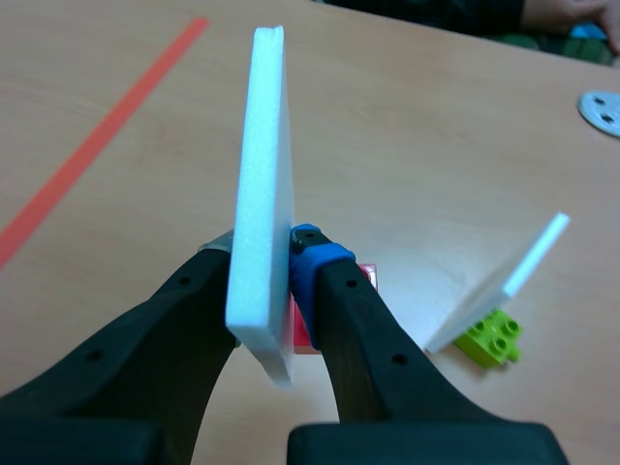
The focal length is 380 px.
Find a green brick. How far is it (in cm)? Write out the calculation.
Pixel: (493, 339)
Edge pixels: (473, 360), (517, 324)
Apparent size = √((517 - 473)² + (360 - 324)²) = 57 px
True size ≈ 3.7 cm
Depth = focal length · true size / apparent size = 380 · 3.7 / 57 = 24.7 cm
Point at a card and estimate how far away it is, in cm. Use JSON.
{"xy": [263, 194], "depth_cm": 8.2}
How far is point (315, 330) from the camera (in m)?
0.106
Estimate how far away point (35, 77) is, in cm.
36.5
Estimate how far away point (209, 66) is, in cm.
39.9
